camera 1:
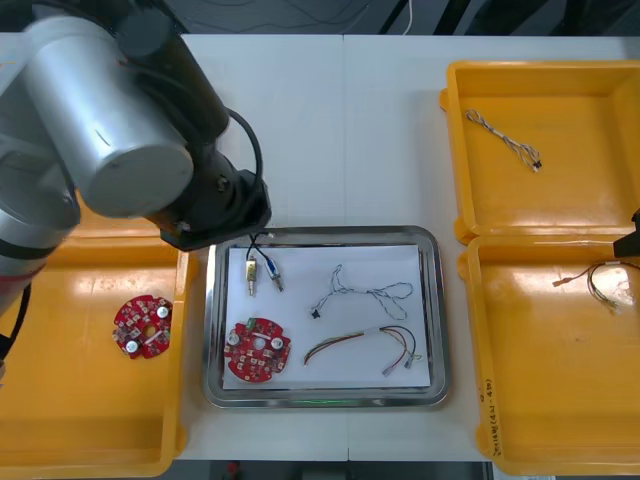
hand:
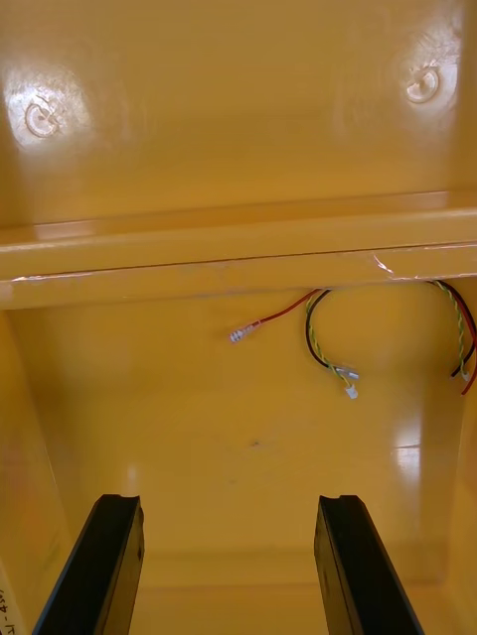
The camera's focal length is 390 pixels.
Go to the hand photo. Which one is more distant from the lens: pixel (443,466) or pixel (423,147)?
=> pixel (443,466)
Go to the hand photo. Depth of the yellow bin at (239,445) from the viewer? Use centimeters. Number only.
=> 28.0
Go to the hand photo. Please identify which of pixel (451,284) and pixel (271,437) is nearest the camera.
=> pixel (451,284)
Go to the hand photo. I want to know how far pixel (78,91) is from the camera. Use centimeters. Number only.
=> 21.2
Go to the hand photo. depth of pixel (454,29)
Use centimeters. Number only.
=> 19.9
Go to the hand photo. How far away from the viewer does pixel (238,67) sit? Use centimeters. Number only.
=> 20.6
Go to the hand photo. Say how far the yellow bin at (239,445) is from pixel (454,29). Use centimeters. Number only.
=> 27.6
